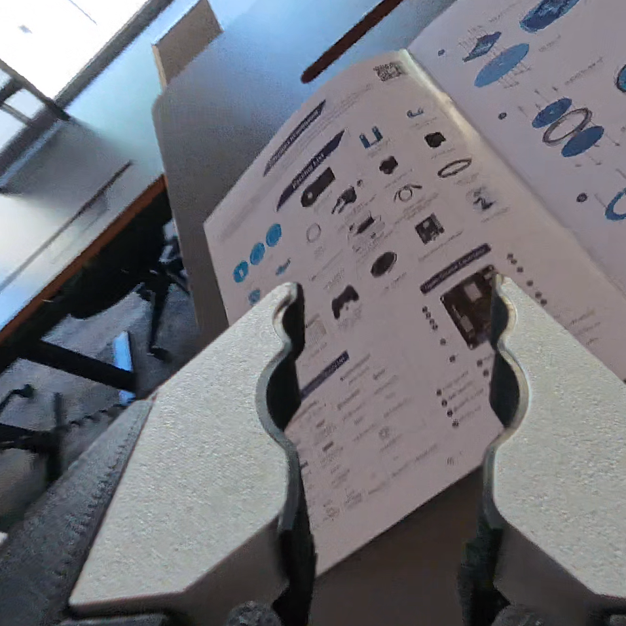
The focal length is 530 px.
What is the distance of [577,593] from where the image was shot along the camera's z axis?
5.7 centimetres

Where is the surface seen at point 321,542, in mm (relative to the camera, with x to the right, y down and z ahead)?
(7, 112, 257)

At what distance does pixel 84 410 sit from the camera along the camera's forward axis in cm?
269.1

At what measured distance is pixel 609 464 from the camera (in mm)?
72

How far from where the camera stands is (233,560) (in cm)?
6.8

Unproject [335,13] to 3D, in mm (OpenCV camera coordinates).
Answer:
(25, -249, 452)

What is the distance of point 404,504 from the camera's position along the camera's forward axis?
0.759 feet

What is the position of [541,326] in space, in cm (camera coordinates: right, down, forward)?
(4.9, 0.3, 10.5)

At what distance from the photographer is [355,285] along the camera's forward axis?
0.295 m

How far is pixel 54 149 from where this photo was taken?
203.0 cm

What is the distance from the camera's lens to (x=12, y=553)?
7.4cm

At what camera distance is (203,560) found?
69 millimetres
